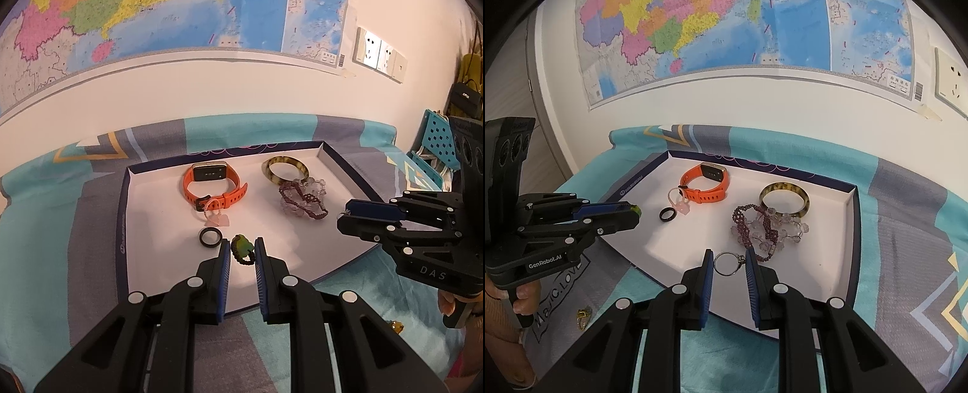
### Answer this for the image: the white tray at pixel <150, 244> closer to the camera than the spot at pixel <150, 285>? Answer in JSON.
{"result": false}

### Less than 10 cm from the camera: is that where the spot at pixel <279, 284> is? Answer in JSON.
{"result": true}

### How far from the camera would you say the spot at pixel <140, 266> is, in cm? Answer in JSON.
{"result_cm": 15.5}

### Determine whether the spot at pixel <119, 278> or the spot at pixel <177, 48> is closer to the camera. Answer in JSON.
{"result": "spot at pixel <119, 278>"}

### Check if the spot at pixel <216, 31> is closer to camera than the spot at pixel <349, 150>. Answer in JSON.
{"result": true}

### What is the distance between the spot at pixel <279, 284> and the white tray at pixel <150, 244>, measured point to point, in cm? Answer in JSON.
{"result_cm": 14.3}

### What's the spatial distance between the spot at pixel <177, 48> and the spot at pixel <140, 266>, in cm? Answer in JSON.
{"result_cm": 27.8}

